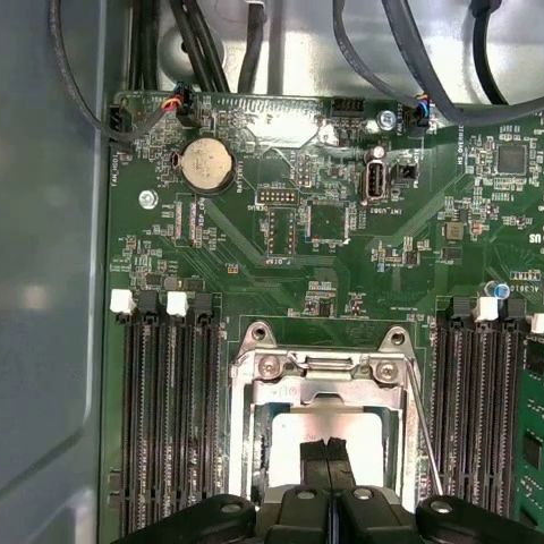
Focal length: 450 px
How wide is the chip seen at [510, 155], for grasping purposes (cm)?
1.2
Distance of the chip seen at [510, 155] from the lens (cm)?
18.2
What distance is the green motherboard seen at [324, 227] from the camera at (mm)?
181
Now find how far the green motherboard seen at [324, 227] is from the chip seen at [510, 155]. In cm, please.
8.1
